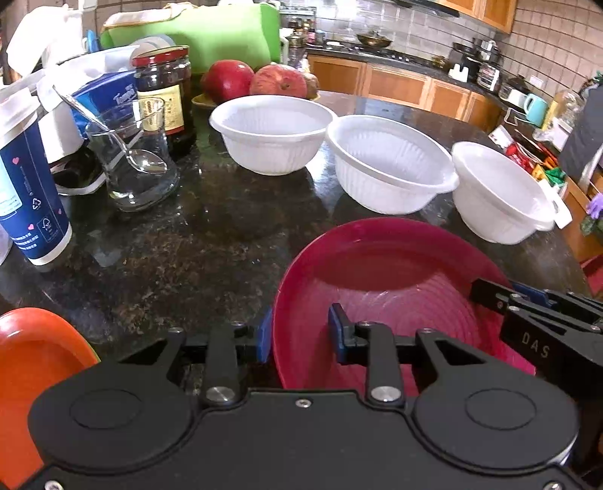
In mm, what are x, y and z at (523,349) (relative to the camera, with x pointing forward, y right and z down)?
(109, 119, 56)

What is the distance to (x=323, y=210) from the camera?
0.251 metres

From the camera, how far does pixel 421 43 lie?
2.101 meters

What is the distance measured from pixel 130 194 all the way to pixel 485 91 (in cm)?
271.9

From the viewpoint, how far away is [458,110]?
6.783ft

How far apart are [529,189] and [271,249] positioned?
282mm

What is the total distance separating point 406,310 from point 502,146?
92.94 inches

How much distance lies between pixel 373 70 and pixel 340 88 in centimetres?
33.3

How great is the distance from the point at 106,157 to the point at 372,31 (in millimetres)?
2690

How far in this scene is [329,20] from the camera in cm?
208.3

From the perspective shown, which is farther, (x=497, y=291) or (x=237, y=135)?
(x=237, y=135)

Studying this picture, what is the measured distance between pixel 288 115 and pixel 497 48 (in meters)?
3.002

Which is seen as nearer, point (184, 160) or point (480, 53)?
point (184, 160)

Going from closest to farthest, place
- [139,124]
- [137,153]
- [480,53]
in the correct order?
[139,124], [137,153], [480,53]

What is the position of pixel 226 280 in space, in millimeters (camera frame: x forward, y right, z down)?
(192, -54, 24)

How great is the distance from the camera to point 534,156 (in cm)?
134.2

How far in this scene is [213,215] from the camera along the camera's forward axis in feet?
0.777

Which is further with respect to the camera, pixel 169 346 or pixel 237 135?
pixel 237 135

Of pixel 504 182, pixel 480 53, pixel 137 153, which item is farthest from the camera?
pixel 480 53

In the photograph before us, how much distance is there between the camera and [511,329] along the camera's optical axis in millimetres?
122

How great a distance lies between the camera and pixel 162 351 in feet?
0.263

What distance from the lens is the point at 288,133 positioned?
314mm

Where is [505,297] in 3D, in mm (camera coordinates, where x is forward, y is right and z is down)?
(152, 138, 35)
